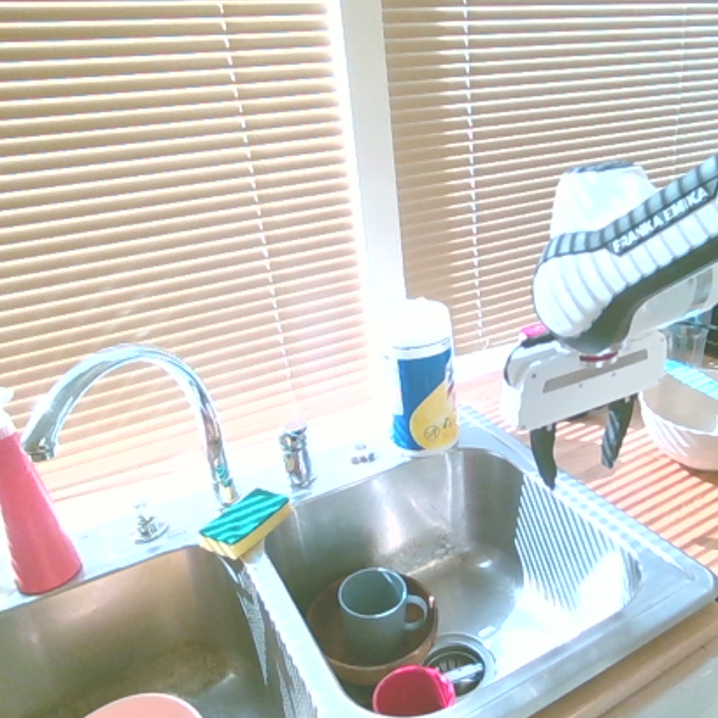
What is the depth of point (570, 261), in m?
0.526
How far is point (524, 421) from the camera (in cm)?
68.9
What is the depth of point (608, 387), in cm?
73.2
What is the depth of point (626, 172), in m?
0.609
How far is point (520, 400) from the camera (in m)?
0.677
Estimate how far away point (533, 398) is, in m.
0.683
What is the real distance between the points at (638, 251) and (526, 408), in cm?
24.7
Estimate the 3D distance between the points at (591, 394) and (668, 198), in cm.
30.6
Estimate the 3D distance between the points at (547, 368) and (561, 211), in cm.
15.3
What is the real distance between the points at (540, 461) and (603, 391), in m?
0.105
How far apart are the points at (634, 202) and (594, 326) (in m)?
0.142
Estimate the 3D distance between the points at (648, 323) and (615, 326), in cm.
4.8
